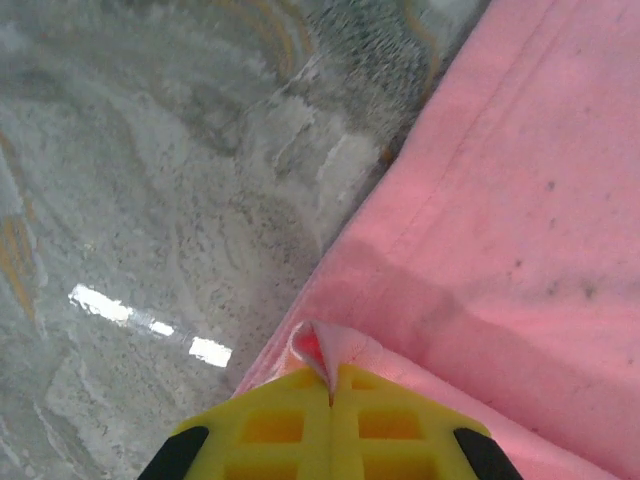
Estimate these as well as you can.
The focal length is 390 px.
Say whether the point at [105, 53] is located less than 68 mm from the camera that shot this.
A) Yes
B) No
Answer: B)
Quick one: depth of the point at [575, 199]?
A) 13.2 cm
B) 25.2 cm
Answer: A)
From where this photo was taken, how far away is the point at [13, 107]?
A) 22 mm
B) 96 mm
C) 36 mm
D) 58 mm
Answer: B)
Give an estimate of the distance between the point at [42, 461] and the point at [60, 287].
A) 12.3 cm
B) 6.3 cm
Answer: B)
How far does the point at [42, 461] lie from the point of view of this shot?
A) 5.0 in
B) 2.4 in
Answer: A)
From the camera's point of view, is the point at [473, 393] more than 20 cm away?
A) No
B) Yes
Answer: A)
